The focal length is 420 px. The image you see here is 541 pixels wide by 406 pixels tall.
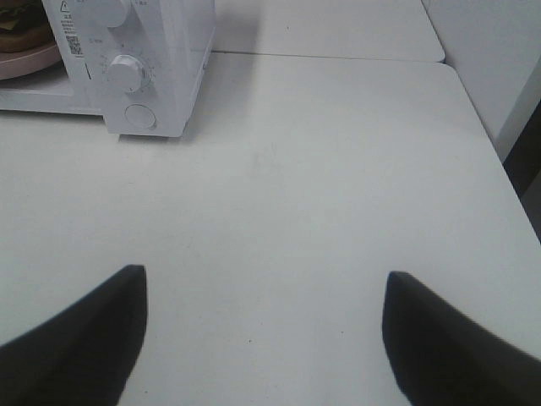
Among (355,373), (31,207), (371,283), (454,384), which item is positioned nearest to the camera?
(454,384)

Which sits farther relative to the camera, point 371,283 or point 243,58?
point 243,58

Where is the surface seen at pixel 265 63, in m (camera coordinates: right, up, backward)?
(-0.010, 0.198, -0.678)

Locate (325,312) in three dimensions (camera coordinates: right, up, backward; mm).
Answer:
(49, -113, -382)

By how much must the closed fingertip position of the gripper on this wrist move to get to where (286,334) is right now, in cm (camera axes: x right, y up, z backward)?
(0.9, -8.8, -25.1)

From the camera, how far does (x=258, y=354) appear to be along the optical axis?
0.355 meters

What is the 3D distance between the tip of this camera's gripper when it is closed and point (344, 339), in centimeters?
27.2

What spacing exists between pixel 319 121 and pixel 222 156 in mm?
147

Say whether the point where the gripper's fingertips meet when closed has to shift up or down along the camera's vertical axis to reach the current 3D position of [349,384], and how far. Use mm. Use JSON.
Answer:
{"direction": "down", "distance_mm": 118}

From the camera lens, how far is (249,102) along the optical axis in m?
0.604

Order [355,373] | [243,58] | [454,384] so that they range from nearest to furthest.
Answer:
[454,384]
[355,373]
[243,58]

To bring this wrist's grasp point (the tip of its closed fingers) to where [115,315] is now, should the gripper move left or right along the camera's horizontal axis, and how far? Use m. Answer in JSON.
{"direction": "left", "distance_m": 0.040}

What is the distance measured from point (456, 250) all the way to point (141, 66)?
38.1 cm

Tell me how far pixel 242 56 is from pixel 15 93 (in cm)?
33.1

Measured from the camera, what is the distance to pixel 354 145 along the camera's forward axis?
0.544 metres

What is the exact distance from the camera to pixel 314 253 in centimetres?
42.6

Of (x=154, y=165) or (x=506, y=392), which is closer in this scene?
(x=506, y=392)

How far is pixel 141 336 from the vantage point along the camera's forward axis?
11.5cm

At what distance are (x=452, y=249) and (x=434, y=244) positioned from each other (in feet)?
0.059

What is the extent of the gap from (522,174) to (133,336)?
0.564m

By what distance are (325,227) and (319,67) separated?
324 millimetres

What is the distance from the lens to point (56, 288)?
15.58 inches

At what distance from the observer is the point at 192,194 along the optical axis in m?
0.481

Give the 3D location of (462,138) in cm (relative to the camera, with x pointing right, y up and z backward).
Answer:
(25.1, 6.4, -55.7)

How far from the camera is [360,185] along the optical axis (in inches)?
19.41

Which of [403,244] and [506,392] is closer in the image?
[506,392]

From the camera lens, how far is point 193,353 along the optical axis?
35.6 cm
